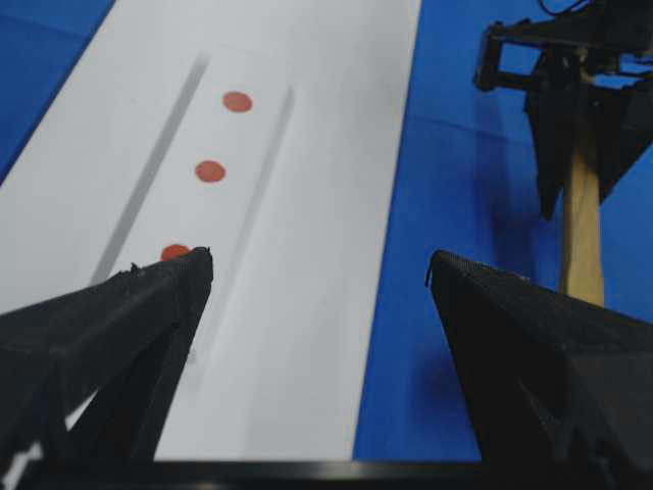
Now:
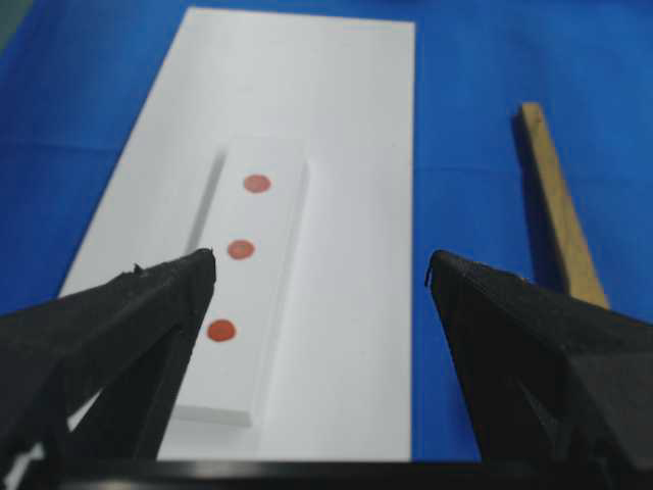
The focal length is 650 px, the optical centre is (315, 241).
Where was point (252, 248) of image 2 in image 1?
[222, 172]
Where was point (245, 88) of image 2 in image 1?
out of view
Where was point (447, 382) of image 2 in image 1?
[407, 346]
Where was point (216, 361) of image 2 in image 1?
hidden
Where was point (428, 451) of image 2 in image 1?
[376, 420]
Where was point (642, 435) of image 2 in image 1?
on the gripper
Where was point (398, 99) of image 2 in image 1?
[398, 37]
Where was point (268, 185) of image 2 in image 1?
[249, 105]
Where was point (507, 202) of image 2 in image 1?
[495, 168]
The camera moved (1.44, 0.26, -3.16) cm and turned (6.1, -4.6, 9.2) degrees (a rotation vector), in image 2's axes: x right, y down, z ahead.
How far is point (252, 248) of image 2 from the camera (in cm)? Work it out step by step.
Same point in image 1: (222, 172)
Lens distortion: small
Without the rotation = (222, 172) rotated by (-6.1, 4.6, -9.2) degrees = (271, 253)
Shift in x = 271 - 252 = 19 px
Pixels from centre = 271 - 315 = -44 px
Depth = (focal length * move right - pixels from centre * move ahead) / shift = (650 * 1.44 - (-44) * (-3.16)) / 19 = (936 - 139.04) / 19 = 796.96 / 19 = 41.9 cm
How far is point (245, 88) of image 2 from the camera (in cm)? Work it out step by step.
Same point in image 1: out of view, so can't triangulate
Estimated depth: about 56.6 cm
